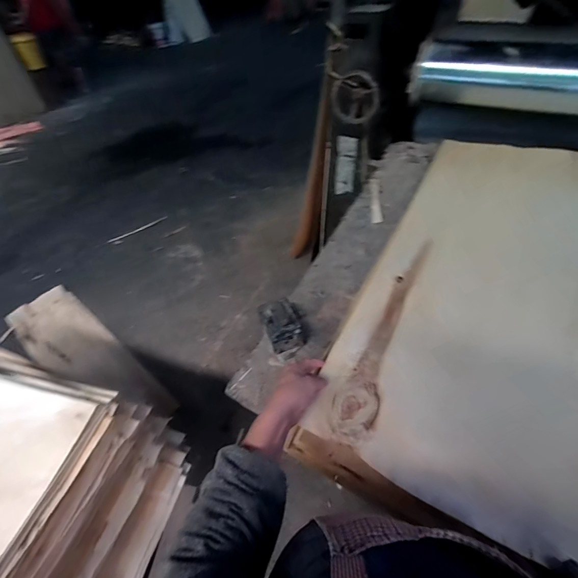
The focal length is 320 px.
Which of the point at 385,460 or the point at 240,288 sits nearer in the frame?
the point at 385,460

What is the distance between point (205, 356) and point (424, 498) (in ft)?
4.184

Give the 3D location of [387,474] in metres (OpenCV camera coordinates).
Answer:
(0.138, 0.259, 0.450)

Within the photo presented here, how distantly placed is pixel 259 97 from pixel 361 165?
134.4cm

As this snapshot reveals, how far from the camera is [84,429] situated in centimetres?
71.6

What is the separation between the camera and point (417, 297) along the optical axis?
28.75 inches

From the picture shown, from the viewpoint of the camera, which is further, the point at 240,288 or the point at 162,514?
the point at 240,288

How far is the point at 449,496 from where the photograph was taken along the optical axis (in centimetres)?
44.0

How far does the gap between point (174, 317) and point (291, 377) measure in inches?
55.30

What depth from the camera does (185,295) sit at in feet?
5.889

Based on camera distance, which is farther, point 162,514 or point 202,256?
point 202,256

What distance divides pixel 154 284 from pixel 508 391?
1725 mm

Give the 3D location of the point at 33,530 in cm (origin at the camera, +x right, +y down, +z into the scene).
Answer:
(-49.4, 46.8, 62.3)

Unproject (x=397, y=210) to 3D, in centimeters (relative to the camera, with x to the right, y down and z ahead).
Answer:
(35.3, -25.5, 104.3)

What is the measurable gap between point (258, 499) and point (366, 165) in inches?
46.34

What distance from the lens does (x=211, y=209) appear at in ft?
7.890

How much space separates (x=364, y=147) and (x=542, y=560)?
1.184 meters

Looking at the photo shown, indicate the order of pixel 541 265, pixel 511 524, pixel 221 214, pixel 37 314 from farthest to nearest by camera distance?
pixel 221 214
pixel 37 314
pixel 541 265
pixel 511 524

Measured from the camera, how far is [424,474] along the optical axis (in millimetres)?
457

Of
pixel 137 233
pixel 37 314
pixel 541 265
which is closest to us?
pixel 541 265

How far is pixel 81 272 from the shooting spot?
1914 mm

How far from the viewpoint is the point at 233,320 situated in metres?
1.663

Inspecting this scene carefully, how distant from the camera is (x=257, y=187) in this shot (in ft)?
7.682
